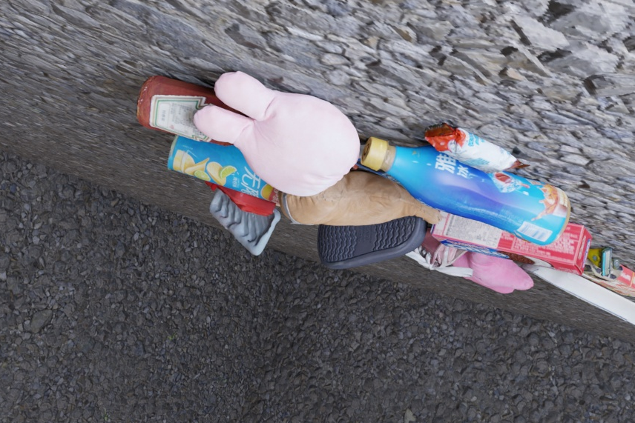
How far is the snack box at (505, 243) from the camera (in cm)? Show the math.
Edge pixels: (440, 219), (587, 252)
Real span across the line of sight ≈ 20.6 cm
Span in the image = √((587 − 440)² + (252 − 219)²) = 151 px
Focal length ≈ 680 px
Distance from the camera = focal length × real span ÷ span in the image = 680 × 20.6 ÷ 151 = 92.8 cm
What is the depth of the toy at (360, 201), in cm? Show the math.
Edge pixels: (281, 209), (439, 210)
Real span across the line of sight ≈ 21.4 cm
Span in the image = √((439 − 281)² + (210 − 209)²) = 158 px
Distance from the camera = focal length × real span ÷ span in the image = 680 × 21.4 ÷ 158 = 92.1 cm
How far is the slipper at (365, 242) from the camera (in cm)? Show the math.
Edge pixels: (317, 246), (425, 236)
Real span across the line of sight ≈ 17.6 cm
Span in the image = √((425 − 317)² + (246 − 236)²) = 108 px
Distance from the camera = focal length × real span ÷ span in the image = 680 × 17.6 ÷ 108 = 110.8 cm
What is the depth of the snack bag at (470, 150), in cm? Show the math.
Edge pixels: (430, 126), (520, 168)
Real span across the line of sight ≈ 9.1 cm
Span in the image = √((520 − 430)² + (168 − 126)²) = 99 px
Distance from the camera = focal length × real span ÷ span in the image = 680 × 9.1 ÷ 99 = 62.5 cm
